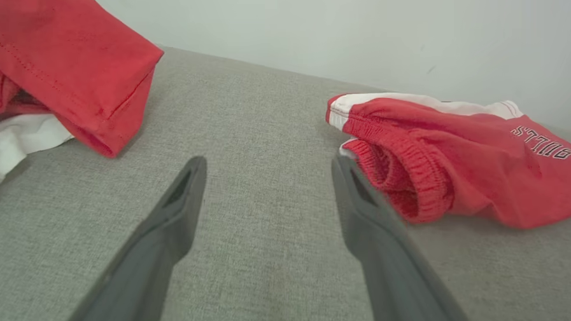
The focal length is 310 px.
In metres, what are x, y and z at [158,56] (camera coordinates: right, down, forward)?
(-0.104, -0.085, 0.246)

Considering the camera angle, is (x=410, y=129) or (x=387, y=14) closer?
(x=410, y=129)

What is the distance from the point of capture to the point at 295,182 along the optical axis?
237 mm

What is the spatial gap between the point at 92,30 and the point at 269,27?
383mm

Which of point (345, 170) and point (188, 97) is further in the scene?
point (188, 97)

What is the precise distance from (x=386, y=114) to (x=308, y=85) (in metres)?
0.158

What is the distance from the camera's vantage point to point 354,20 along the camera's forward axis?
0.546 meters

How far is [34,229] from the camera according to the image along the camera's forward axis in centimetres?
17.2

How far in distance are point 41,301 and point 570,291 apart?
12.72 inches

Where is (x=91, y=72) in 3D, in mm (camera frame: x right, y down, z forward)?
(-143, -65, 218)

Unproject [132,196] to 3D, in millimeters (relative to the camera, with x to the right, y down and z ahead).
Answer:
(-102, 24, 200)

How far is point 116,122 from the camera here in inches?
8.53

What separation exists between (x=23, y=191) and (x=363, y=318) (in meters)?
0.225

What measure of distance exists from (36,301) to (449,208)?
247mm

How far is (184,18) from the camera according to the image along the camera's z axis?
553 mm

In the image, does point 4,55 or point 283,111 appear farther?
point 283,111

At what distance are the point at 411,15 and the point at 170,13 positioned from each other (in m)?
0.427

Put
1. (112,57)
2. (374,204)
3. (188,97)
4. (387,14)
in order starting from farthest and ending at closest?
(387,14), (188,97), (112,57), (374,204)

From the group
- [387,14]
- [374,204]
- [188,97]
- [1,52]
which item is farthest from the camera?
[387,14]

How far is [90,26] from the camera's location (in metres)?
0.219

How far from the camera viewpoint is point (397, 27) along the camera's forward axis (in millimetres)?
550

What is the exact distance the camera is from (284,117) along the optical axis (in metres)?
0.307

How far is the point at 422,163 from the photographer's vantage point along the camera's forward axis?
0.205 meters
